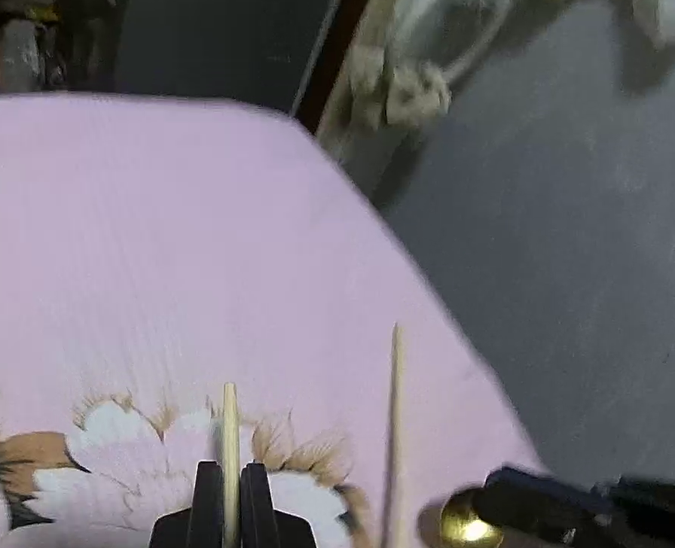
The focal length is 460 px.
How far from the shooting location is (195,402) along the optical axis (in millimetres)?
160

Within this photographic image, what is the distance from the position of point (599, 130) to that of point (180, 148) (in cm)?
57.1

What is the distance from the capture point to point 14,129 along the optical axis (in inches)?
8.98

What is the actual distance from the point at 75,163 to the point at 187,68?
84.2cm

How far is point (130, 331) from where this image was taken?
0.551 feet

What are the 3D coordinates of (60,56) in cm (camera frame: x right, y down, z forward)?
(-84.1, -77.0, 122.0)

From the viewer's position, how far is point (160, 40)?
856mm

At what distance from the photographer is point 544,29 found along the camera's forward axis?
0.604 meters

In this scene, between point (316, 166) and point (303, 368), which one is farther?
point (316, 166)

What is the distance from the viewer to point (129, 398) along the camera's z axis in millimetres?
147

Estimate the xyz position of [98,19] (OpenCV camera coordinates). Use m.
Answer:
(-0.534, -0.667, 0.923)

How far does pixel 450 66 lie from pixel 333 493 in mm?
728

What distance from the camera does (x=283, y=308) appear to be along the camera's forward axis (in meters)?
0.216

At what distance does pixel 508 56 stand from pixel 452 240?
0.340m

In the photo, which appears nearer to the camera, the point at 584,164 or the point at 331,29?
the point at 584,164

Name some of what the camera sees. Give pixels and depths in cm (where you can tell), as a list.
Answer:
- wooden chopstick (230, 427)
- pink floral cloth (55, 255): 17.6 cm
- gold spoon (465, 528): 15.4 cm

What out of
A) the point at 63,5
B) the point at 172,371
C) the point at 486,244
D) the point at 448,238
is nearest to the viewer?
the point at 172,371

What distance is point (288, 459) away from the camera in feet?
0.526
